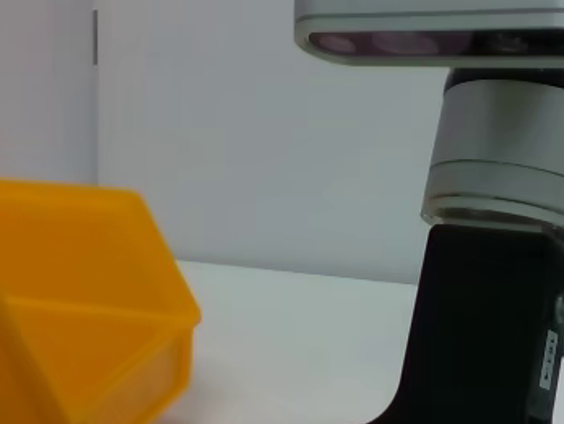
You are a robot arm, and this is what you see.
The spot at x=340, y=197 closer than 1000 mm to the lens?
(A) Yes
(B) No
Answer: (A) Yes
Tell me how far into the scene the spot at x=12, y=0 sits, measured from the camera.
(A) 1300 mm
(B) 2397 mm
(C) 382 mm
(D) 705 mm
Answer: (D) 705 mm
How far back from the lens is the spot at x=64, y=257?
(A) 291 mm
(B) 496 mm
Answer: (B) 496 mm
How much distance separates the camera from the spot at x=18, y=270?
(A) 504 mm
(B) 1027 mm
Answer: (A) 504 mm
